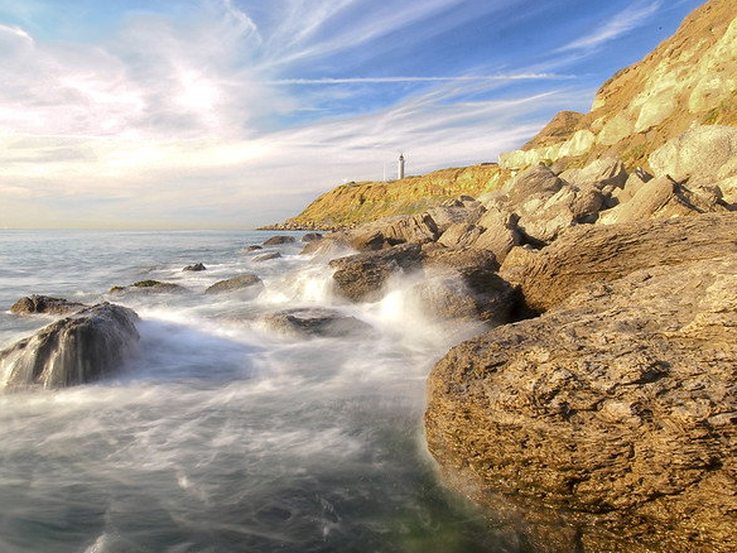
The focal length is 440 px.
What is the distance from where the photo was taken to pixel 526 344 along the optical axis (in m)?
4.41

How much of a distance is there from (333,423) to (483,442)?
251 centimetres

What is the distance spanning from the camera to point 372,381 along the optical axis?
723 centimetres

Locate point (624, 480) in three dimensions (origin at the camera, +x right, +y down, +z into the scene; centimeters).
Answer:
(197, 157, 331)

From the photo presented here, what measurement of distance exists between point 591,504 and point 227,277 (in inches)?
826

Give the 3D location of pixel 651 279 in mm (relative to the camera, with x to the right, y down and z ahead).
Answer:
(3312, 41, 5107)

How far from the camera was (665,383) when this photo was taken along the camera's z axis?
3.33 m

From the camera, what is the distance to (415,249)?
40.4 feet

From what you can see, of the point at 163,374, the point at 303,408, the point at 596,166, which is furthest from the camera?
the point at 596,166

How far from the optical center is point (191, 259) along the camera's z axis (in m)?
33.4

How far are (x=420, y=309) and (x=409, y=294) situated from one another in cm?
61

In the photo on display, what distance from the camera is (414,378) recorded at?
7.16m

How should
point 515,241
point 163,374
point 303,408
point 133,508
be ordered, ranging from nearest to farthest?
point 133,508 → point 303,408 → point 163,374 → point 515,241

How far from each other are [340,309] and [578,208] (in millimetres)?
7924

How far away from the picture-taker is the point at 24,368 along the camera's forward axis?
716 cm

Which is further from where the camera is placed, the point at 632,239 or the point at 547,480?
the point at 632,239

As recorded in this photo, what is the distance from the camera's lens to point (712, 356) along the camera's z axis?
135 inches

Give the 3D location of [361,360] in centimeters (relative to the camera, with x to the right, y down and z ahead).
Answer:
(-12, 158, 821)

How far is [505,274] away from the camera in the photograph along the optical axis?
9277mm

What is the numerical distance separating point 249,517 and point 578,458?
3.07 m

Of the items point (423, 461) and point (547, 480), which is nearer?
point (547, 480)

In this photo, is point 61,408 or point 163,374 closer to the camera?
point 61,408

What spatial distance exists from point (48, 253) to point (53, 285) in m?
21.6
